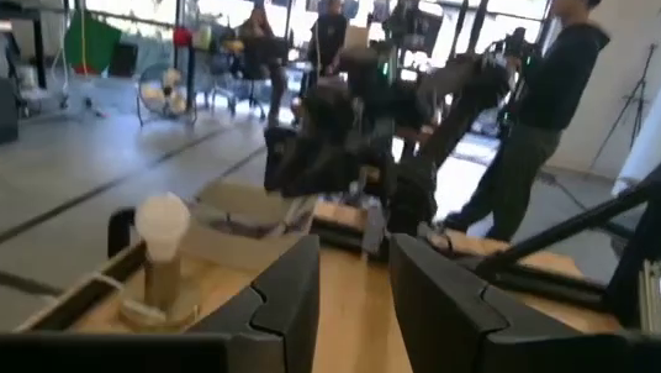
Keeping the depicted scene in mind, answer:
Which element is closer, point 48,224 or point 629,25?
point 48,224

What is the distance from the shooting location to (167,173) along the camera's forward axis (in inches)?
119.53

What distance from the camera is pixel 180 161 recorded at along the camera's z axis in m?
3.297

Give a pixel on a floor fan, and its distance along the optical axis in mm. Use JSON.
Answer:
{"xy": [159, 95], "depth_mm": 4229}

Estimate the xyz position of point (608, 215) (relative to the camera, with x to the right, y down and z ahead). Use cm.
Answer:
(41.5, 4.3, 60.2)

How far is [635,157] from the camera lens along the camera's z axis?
4.156 meters

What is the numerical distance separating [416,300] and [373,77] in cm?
42.2

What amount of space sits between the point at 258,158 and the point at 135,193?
4.150 ft

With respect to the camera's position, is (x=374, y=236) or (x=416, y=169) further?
(x=374, y=236)

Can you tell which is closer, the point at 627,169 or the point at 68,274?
the point at 68,274

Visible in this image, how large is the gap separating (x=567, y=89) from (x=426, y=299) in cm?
224.2

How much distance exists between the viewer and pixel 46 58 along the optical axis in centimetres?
382.9

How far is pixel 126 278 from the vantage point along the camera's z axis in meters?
0.518

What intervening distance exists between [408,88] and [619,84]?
4755mm

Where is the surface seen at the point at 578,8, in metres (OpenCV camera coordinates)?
(1.200, -0.861, 1.938)

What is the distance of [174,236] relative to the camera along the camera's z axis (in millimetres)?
441

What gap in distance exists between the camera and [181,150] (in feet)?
11.634

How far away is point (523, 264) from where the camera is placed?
2.377 feet
